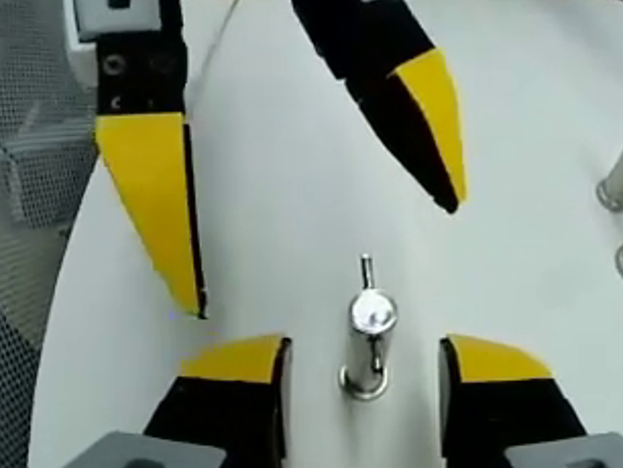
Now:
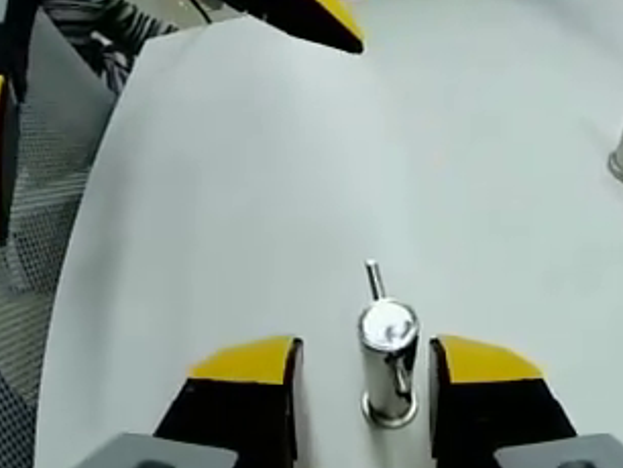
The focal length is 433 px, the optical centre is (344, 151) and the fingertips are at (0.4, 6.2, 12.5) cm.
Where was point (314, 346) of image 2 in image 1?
[300, 331]
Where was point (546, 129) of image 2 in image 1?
[546, 147]
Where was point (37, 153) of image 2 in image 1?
[49, 86]
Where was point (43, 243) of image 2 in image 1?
[56, 182]
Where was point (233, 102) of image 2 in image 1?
[264, 79]
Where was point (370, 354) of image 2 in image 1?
[356, 335]
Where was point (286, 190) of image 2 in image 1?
[300, 174]
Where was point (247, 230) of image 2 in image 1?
[259, 208]
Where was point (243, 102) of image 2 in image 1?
[273, 81]
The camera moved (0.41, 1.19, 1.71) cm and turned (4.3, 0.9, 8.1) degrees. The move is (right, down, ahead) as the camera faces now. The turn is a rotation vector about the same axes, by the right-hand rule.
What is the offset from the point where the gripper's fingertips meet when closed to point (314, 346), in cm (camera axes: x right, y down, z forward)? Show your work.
Same point in image 1: (300, 331)
Lens distortion: too large to triangulate
Depth ≈ 14.9 cm
Right of the camera ≈ -1.1 cm
Down from the camera ≈ 7.3 cm
Offset = (right, down, depth) - fingertips = (-1.1, 7.3, 14.9) - (0.4, 6.2, 12.5) = (-1.5, 1.1, 2.4) cm
Between the fingers? no
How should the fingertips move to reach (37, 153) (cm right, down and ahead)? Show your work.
Same point in image 1: (49, 86)
Lens distortion: too large to triangulate
Depth ≈ 25.0 cm
Right of the camera ≈ -21.8 cm
Down from the camera ≈ 0.2 cm
Offset = (right, down, depth) - fingertips = (-21.8, 0.2, 25.0) - (0.4, 6.2, 12.5) = (-22.2, -6.0, 12.5) cm
Between the fingers? no
